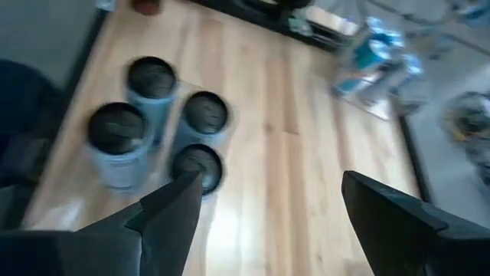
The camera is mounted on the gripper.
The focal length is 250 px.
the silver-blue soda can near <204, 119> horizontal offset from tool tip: left 57mm
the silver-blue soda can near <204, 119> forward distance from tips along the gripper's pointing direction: 159mm
